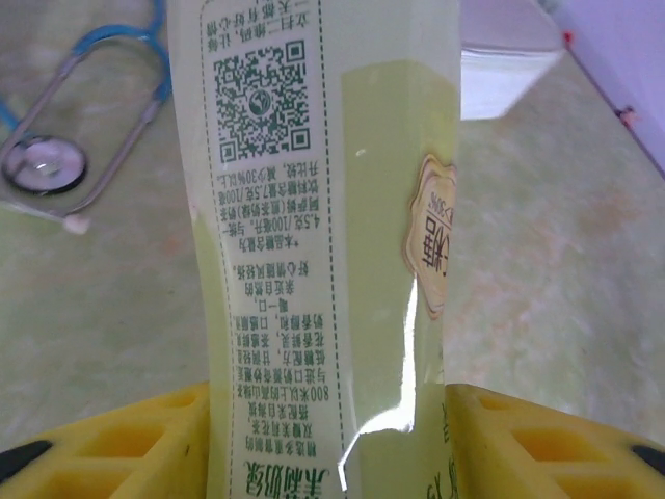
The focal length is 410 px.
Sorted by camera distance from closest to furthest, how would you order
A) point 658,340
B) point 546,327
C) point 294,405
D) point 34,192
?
1. point 294,405
2. point 34,192
3. point 546,327
4. point 658,340

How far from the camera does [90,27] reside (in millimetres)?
328

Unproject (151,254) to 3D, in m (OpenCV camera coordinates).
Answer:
(-0.118, 0.003, 0.265)

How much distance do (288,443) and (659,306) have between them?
1.727 feet

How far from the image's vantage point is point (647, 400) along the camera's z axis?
1.212 ft

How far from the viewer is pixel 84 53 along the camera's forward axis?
31.4 cm

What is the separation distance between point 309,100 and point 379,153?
0.013 m

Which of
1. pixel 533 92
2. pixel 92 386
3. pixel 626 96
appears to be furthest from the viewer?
pixel 626 96

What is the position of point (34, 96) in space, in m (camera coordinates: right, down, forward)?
(-0.209, -0.107, 0.284)

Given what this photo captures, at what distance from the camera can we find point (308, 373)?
59 millimetres

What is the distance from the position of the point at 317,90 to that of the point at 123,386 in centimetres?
22.6

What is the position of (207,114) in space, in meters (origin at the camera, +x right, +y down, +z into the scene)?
(-0.020, -0.022, 0.066)

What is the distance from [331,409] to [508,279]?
35.5 cm

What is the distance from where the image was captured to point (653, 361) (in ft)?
1.301

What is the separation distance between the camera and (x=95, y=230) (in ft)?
0.848

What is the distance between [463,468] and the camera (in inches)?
2.79

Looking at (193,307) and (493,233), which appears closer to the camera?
(193,307)

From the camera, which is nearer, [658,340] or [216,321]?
[216,321]

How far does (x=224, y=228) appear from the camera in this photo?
0.212 ft

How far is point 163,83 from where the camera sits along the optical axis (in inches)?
12.65

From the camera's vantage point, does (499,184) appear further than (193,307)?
Yes

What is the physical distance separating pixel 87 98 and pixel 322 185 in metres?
0.317

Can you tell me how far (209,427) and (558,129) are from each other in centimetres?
58.9
